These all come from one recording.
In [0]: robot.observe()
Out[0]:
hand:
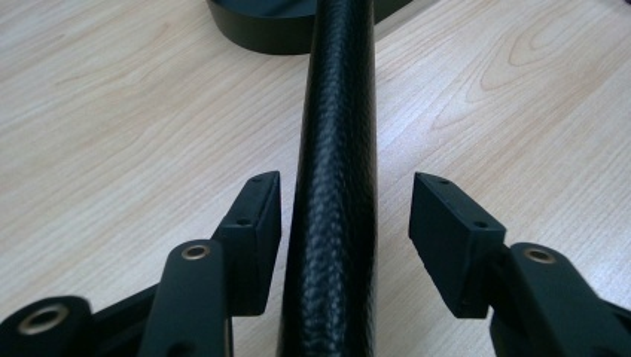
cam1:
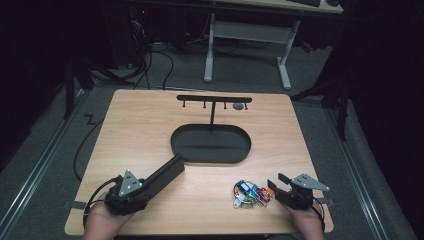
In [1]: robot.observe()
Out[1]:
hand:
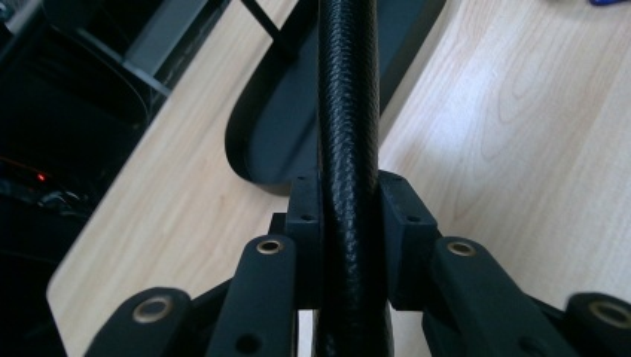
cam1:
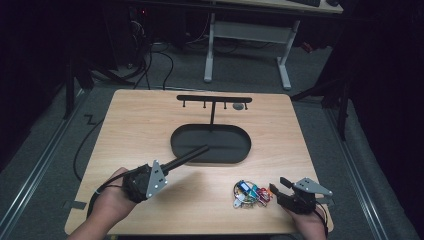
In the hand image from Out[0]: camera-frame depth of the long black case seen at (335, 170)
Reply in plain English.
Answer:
The long black case seen at (335, 170) is at a depth of 3.5 inches.
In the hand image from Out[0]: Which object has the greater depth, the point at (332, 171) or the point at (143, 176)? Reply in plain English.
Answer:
When the point at (332, 171) and the point at (143, 176) are compared by camera distance, the farther is the point at (143, 176).
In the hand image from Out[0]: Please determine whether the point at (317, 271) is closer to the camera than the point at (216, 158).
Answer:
yes
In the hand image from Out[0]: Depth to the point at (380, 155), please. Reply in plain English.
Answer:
Relative to the camera, the point at (380, 155) sits at a depth of 7.4 inches.
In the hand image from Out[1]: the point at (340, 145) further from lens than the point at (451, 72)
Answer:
no
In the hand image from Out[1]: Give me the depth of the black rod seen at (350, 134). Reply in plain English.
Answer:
The black rod seen at (350, 134) has a depth from the camera of 3.9 inches.
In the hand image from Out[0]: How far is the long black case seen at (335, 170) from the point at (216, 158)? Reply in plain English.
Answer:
The 3D distance between the long black case seen at (335, 170) and the point at (216, 158) comes to 5.1 inches.
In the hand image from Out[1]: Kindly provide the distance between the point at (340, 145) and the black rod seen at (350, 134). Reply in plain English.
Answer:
The actual distance between the point at (340, 145) and the black rod seen at (350, 134) is close to 0.2 inches.
